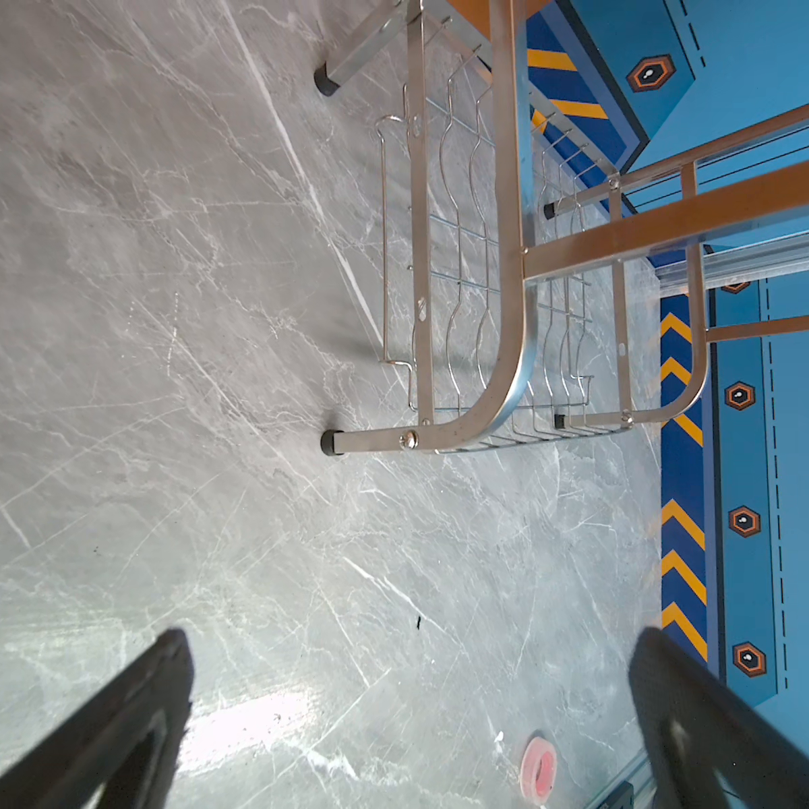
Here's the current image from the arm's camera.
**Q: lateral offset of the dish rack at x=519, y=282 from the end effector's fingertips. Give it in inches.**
1.8 inches right

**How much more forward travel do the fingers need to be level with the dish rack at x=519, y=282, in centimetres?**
12.9 centimetres

